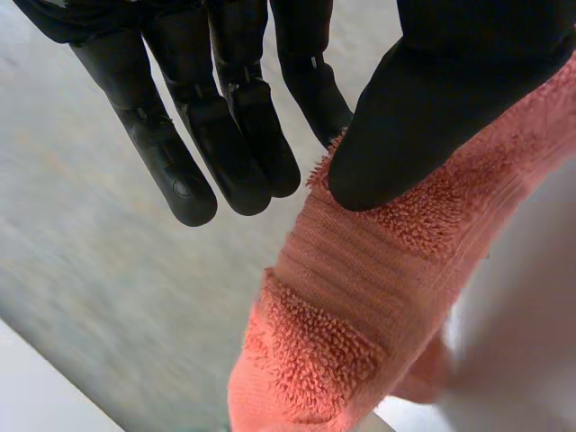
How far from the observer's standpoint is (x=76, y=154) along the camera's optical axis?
55.2 cm

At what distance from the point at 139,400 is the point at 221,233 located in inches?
11.14

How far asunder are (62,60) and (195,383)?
55.3 cm

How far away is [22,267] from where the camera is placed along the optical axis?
1.768 feet

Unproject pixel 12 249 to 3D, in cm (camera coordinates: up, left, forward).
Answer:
(-4.7, 42.7, 54.0)

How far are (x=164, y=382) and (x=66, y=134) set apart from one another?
41.6cm

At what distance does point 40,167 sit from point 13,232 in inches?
4.28

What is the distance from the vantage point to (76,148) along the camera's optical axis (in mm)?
553

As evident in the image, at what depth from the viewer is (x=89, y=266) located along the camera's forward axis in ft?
1.779

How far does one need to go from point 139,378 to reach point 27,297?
212 millimetres

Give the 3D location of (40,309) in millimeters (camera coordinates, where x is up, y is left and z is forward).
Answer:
(-138, 381, 536)

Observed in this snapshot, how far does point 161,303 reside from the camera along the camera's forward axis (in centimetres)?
54.2

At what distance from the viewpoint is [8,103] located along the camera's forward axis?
1.819 feet

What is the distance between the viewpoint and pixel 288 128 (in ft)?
1.859

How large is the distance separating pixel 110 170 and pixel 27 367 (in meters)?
0.304

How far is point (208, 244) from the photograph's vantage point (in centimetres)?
55.0

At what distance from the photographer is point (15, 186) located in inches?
21.51

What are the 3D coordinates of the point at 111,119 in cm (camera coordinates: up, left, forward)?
(15.9, 28.2, 55.8)
